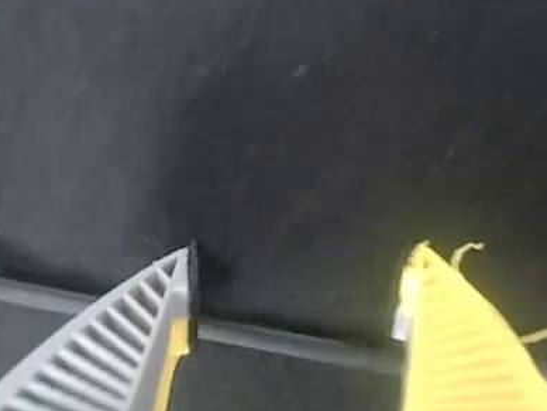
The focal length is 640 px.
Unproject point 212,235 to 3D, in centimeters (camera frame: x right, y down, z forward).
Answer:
(-1.2, 0.6, 12.4)

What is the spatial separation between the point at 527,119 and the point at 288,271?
0.052 meters

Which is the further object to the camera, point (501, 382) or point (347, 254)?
point (347, 254)

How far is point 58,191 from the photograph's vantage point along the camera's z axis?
0.396ft

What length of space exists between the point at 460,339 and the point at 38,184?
0.079 metres

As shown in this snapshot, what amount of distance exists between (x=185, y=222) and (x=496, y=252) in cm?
6.0

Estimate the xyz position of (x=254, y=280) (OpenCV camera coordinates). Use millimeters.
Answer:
(-4, 15, 128)

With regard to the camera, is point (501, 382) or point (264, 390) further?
point (264, 390)

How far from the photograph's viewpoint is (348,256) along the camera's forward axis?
12.5cm

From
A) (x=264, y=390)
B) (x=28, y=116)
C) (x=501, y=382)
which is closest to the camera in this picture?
(x=501, y=382)

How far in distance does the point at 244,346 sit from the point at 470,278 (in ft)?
0.154

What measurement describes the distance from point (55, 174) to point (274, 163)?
0.135 ft

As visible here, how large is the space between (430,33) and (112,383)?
7.5cm

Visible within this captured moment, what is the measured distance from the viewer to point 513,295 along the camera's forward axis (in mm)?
129

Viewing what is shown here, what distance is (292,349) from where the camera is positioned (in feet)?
0.434

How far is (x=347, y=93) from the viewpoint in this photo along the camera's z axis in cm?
11.3

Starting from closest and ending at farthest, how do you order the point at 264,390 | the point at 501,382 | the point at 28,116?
1. the point at 501,382
2. the point at 28,116
3. the point at 264,390

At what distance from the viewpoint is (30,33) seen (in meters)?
0.109

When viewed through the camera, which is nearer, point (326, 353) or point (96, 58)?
point (96, 58)

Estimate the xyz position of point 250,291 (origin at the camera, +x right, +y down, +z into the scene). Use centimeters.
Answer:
(-0.5, 1.7, 12.9)

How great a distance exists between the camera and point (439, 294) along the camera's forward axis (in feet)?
0.360

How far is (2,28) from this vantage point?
0.108m

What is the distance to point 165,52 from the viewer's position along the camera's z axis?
11.0 centimetres
